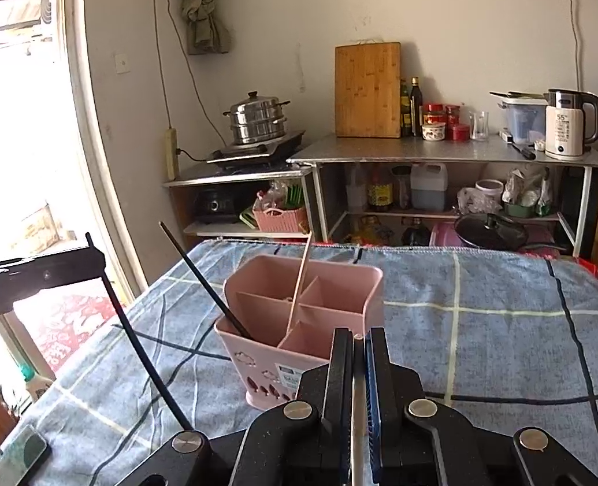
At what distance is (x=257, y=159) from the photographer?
55.39 inches

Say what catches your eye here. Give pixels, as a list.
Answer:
- black smartphone [13,468]

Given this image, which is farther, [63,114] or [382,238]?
[382,238]

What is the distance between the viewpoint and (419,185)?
149.0 cm

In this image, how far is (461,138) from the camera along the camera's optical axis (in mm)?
1332

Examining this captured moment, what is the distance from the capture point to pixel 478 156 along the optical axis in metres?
1.079

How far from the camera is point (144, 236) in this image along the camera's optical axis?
151.7cm

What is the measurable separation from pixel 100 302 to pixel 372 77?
202.8cm

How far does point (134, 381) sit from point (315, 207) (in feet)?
3.481

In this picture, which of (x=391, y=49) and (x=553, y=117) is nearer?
(x=553, y=117)

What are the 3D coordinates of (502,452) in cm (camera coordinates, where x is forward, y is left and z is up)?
(5.9, -4.3, -4.7)

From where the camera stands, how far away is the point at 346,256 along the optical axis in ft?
2.062

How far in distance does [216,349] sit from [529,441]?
1.468 ft

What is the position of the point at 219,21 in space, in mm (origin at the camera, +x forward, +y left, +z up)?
(1607, 470, 1171)

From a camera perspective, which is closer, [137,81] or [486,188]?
[137,81]

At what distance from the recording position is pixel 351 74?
58.33 inches

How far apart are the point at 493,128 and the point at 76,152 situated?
1.827 metres

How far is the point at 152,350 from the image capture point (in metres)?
0.480
